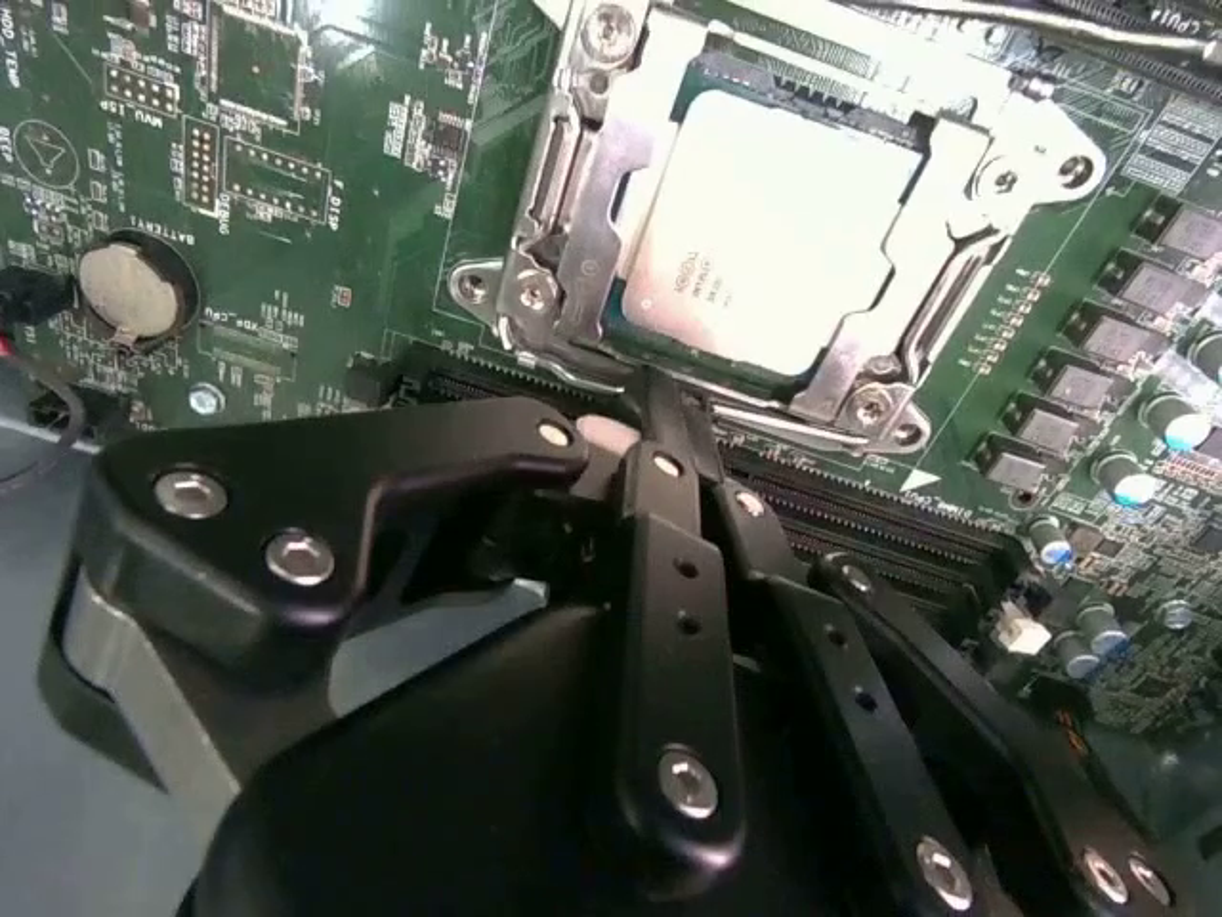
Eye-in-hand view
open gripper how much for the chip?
44 millimeters
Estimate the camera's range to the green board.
155 millimeters
